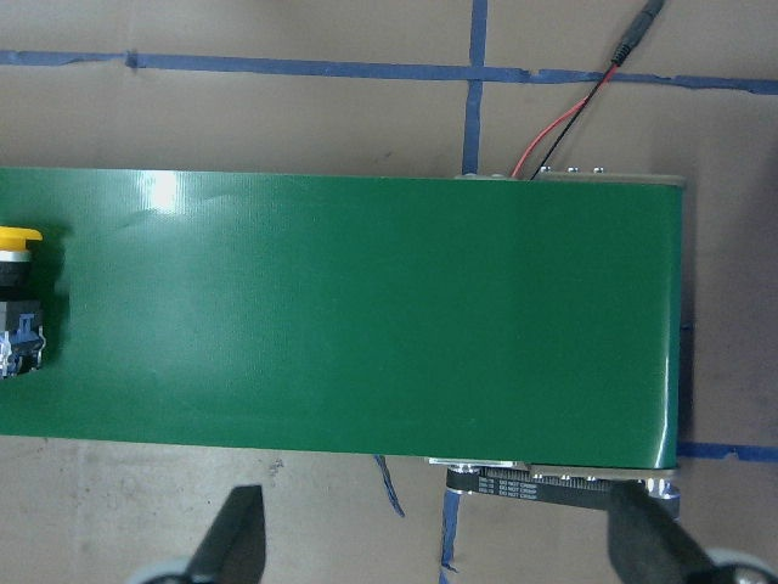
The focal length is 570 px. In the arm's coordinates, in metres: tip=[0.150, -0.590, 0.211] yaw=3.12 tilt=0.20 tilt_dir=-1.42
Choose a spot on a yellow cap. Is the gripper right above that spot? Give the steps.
Yellow cap: at (15, 237)
Where the gripper would land: (424, 422)
Offset right in the image ≈ -0.218 m
Offset up in the image ≈ 0.104 m
Image right, in the arm's axes = (cos(yaw), sin(yaw)) = (cos(3.12), sin(3.12)) = (-1.000, 0.022)
Image up, in the arm's axes = (-sin(yaw), cos(yaw)) = (-0.022, -1.000)
Move = offset right * image right + offset up * image up = -0.218 * (-1.000, 0.022) + 0.104 * (-0.022, -1.000) = (0.216, -0.109) m
New position = tip + move = (0.150, -0.590) + (0.216, -0.109) = (0.366, -0.699) m
Length of the move = sqrt(0.216^2 + (-0.109)^2) = 0.242 m
Lined up (within 0.02 m)? 0.242 >= 0.02, so no
